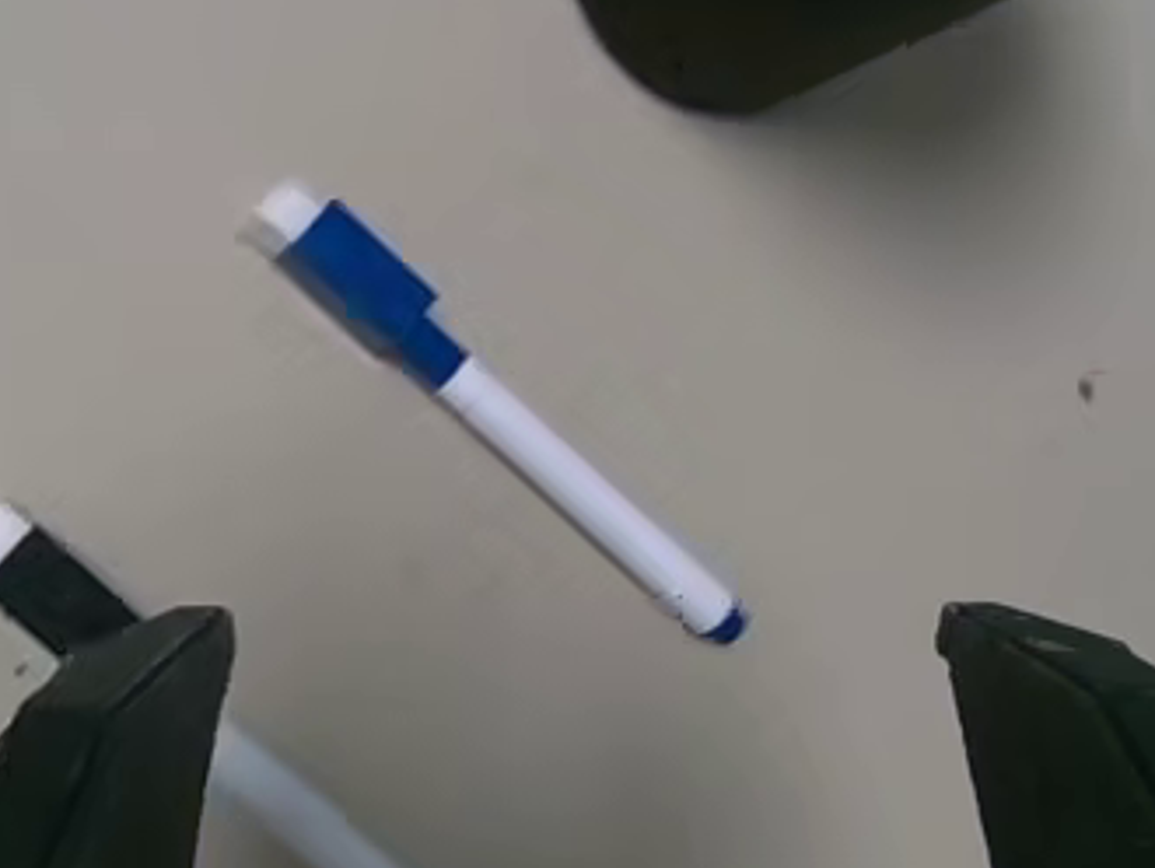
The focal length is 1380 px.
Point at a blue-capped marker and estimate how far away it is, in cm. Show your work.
Position in the image: (323, 246)
Opposite edges: (267, 196), (745, 628)
Size in pixels = √((745 - 267)² + (628 - 196)²) = 644 px
Physical size ≈ 10.6 cm
Depth = focal length · physical size / size in pixels = 1380 · 10.6 / 644 = 22.7 cm
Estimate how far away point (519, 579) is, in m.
0.225
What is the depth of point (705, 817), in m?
0.236
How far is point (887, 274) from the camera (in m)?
0.254
